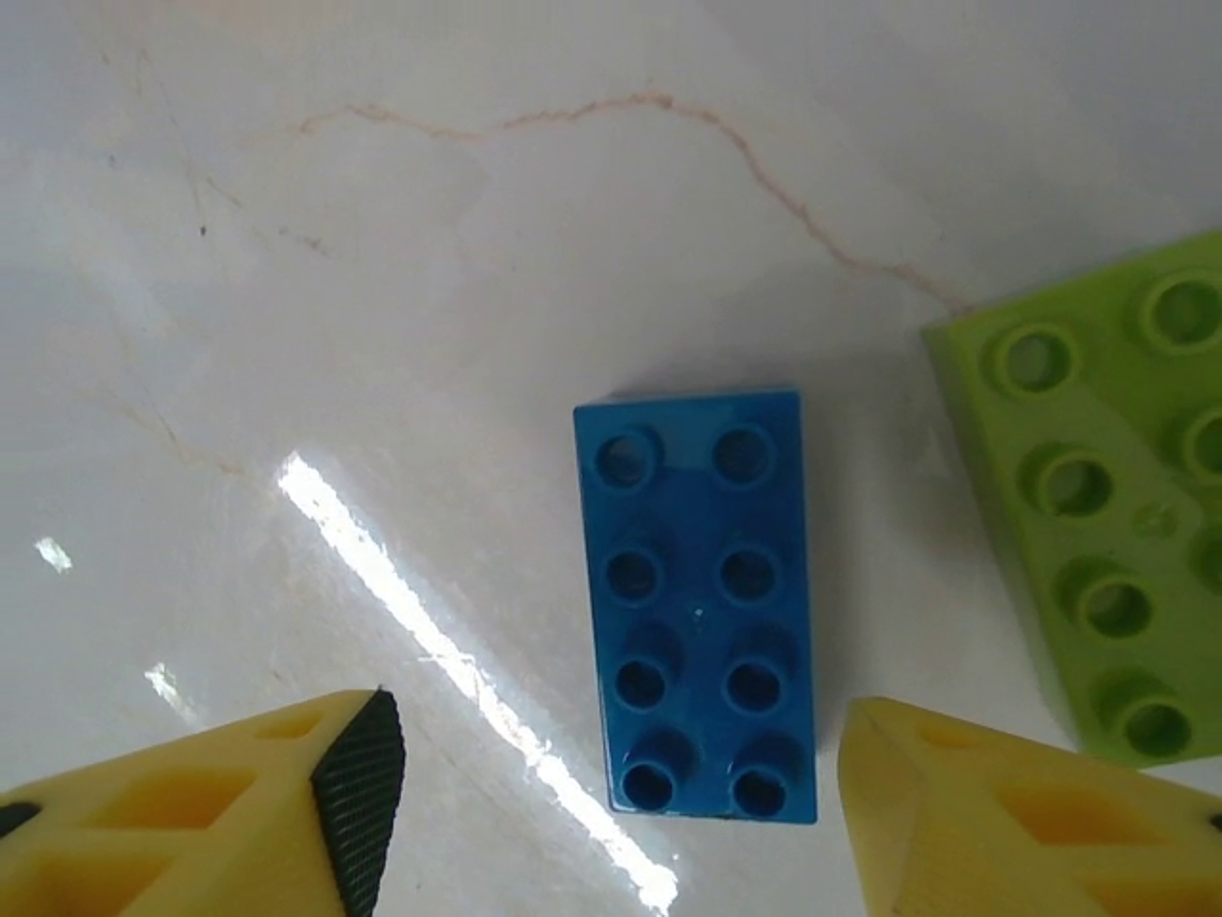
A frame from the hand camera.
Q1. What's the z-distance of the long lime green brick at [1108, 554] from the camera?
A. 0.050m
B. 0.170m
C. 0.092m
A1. C. 0.092m

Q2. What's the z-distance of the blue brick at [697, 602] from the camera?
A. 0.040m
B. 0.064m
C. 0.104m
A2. C. 0.104m

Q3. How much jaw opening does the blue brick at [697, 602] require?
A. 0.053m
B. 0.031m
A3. B. 0.031m

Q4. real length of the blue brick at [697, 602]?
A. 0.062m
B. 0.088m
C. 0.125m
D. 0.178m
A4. A. 0.062m

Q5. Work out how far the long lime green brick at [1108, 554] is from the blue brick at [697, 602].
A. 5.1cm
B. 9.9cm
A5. A. 5.1cm

